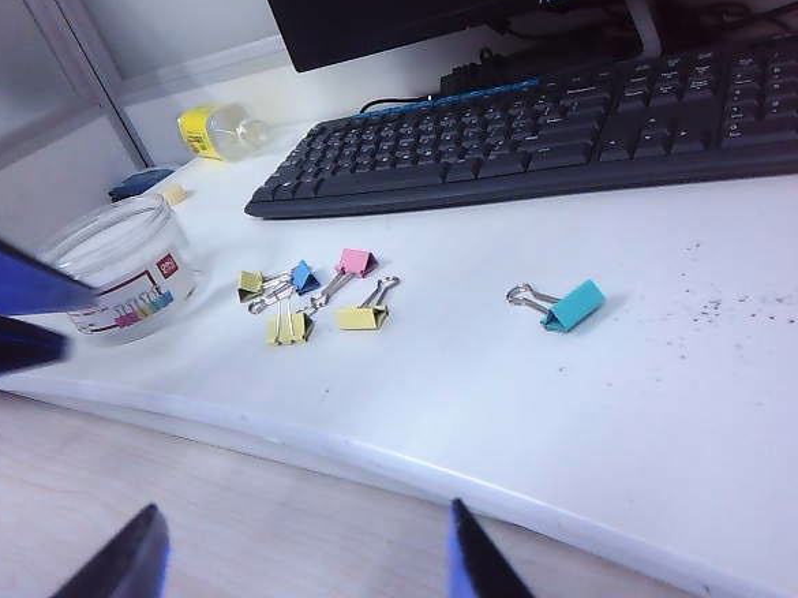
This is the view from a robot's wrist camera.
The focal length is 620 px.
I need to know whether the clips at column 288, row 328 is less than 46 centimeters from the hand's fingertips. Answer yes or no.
Yes
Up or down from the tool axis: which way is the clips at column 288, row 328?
Down
